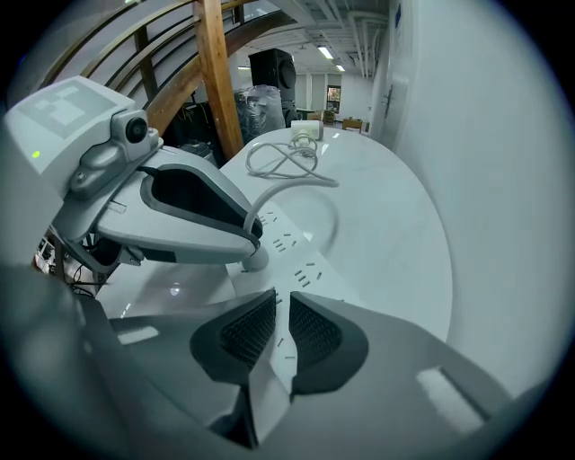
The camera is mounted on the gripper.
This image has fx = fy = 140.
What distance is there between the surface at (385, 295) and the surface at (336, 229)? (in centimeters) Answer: About 10.6 cm.
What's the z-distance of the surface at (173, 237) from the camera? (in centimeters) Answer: About 6.2 cm.
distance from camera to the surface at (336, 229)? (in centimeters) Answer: About 18.8 cm.
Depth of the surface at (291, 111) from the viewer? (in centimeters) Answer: About 193.4 cm.
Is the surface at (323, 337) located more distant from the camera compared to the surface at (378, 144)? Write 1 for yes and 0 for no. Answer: 0
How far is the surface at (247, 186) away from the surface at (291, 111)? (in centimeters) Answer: About 251.9 cm.
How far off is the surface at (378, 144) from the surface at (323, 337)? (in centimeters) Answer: About 65.7 cm.
